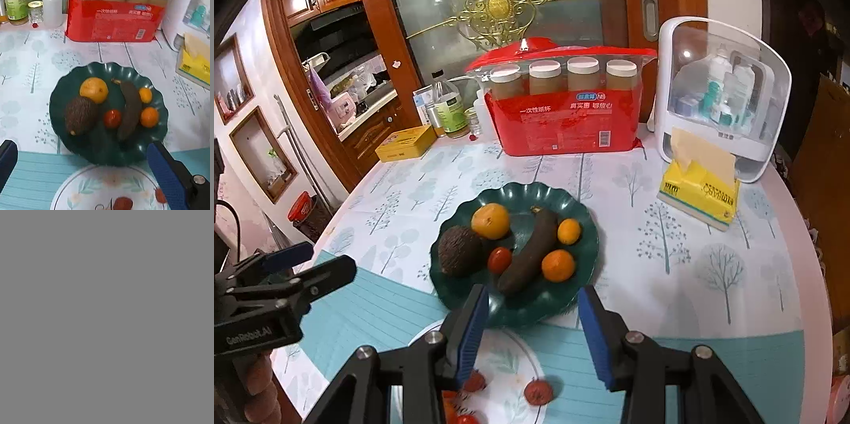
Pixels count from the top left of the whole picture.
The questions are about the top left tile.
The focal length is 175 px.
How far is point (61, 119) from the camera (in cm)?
31.8
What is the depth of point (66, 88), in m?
0.364
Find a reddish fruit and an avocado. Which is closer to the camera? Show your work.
Reddish fruit: at (122, 205), depth ≈ 22.4 cm
Avocado: at (79, 114), depth ≈ 28.6 cm
Compare the depths: 22.4 < 28.6
Closer to the camera: reddish fruit
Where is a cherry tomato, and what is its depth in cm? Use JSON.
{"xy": [111, 118], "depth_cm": 30.9}
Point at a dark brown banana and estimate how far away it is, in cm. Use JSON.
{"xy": [128, 111], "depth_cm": 31.9}
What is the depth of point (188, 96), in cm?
40.0
